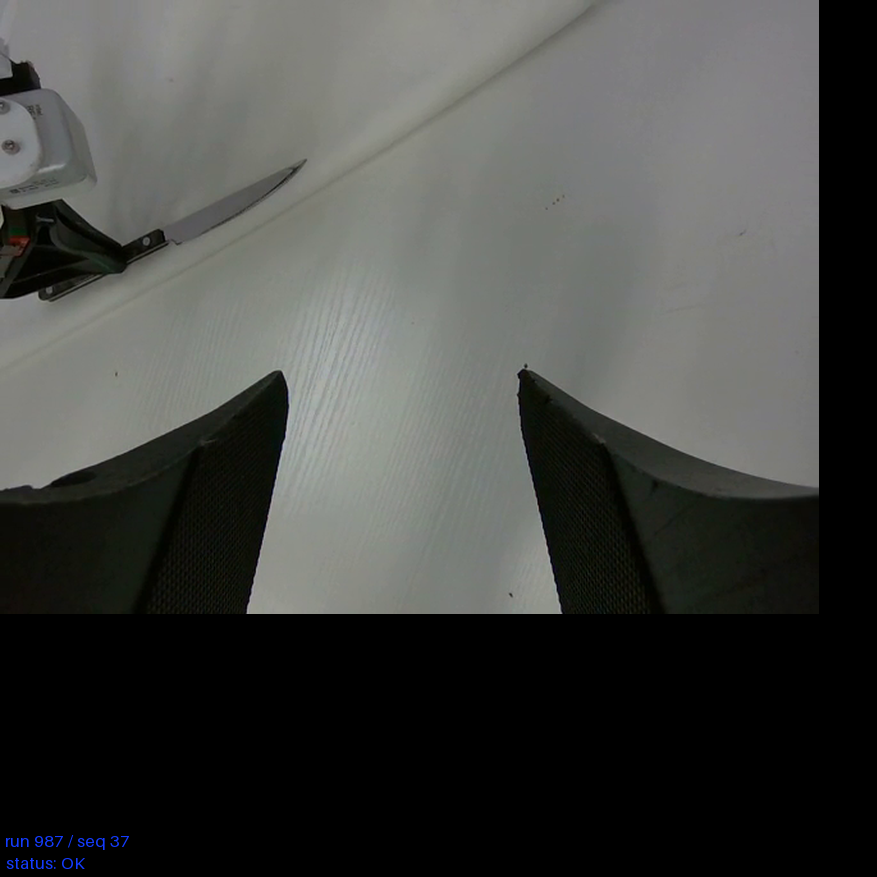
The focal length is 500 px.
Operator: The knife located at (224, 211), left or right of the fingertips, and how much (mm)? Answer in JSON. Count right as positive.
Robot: {"right_mm": -129}
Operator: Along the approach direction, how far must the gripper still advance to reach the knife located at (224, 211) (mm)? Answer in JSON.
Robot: {"value_mm": 209}
